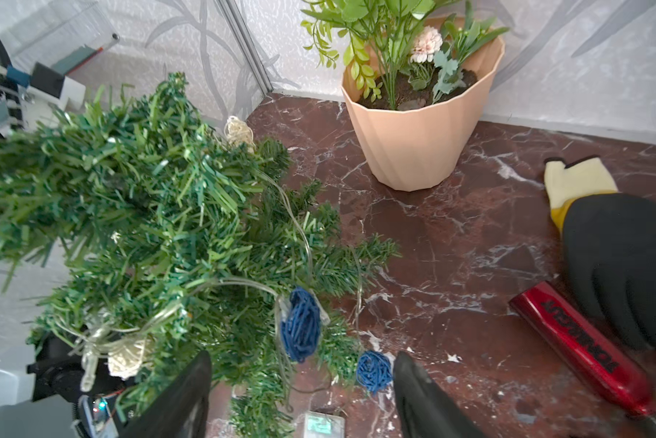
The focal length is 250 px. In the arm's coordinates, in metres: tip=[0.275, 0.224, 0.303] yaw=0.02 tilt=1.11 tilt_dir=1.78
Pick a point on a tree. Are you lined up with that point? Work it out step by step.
Tree: at (148, 213)
Where the gripper would land if it went straight down: (365, 385)
Gap right in the image ~ -0.097 m
Gap up in the image ~ 0.079 m
Image right, in the arm's axes = (cos(yaw), sin(yaw)) = (cos(0.02), sin(0.02)) = (1.000, 0.020)
Image up, in the arm's axes = (-sin(yaw), cos(yaw)) = (-0.020, 1.000)
Move = gap right * image right + gap up * image up = -0.097 * (1.000, 0.020) + 0.079 * (-0.020, 1.000) = (-0.099, 0.077) m
New position = tip + move = (0.275, 0.224) + (-0.099, 0.077) = (0.176, 0.301) m
Length of the move = sqrt((-0.099)**2 + 0.077**2) = 0.125 m
Lined up (within 0.02 m)? 0.125 >= 0.02, so no
